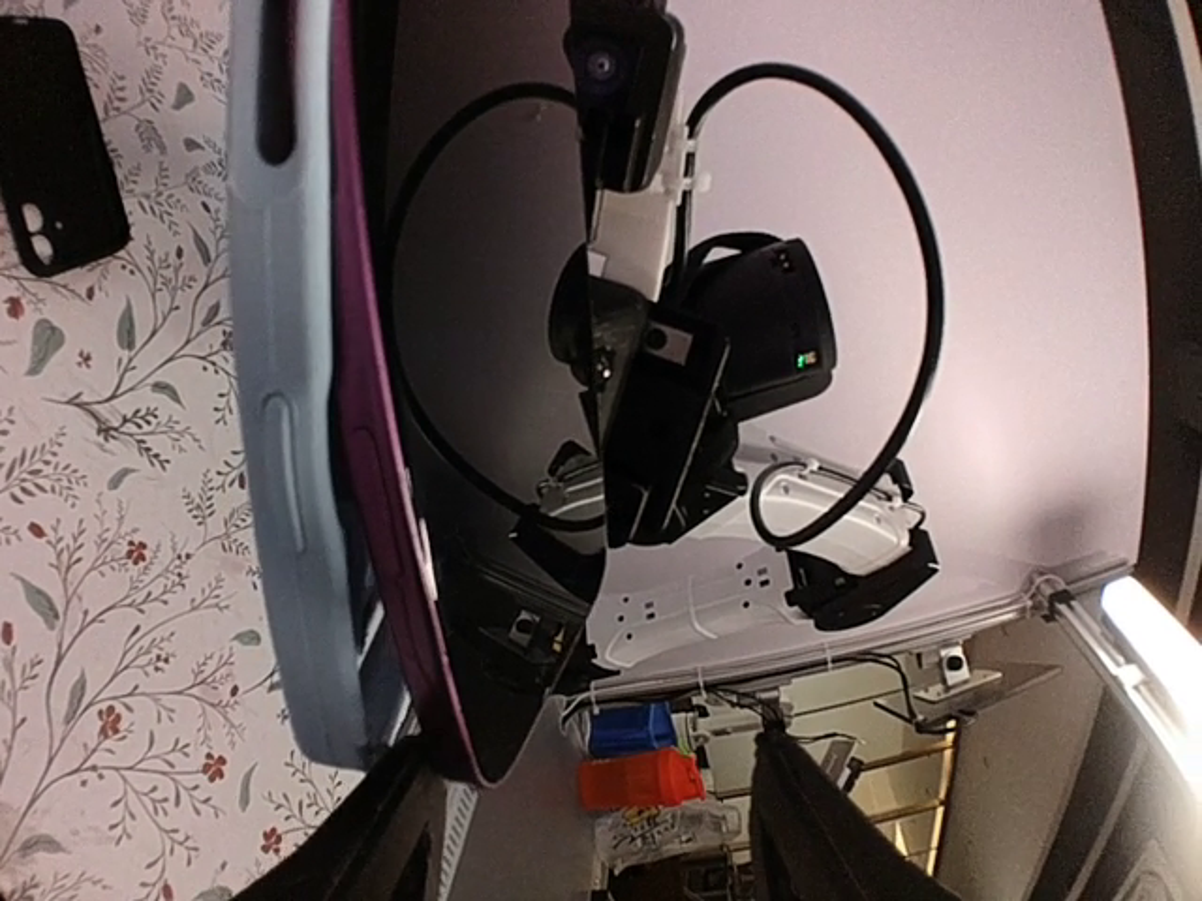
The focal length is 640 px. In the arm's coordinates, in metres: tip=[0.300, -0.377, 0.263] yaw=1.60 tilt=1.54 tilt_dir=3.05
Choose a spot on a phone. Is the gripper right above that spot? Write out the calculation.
Phone: at (61, 192)
Where the gripper would land: (497, 776)
Offset right in the image ≈ -0.154 m
Offset up in the image ≈ 0.217 m
Image right, in the arm's axes = (cos(yaw), sin(yaw)) = (cos(1.60), sin(1.60)) = (-0.029, 1.000)
Image up, in the arm's axes = (-sin(yaw), cos(yaw)) = (-1.000, -0.029)
Move = offset right × image right + offset up × image up = -0.154 × (-0.029, 1.000) + 0.217 × (-1.000, -0.029) = (-0.213, -0.160) m
New position = tip + move = (0.300, -0.377) + (-0.213, -0.160) = (0.087, -0.537) m
Length of the move = √((-0.213)² + (-0.160)²) = 0.266 m
Lined up (within 0.02 m)? 0.266 ≥ 0.02, so no
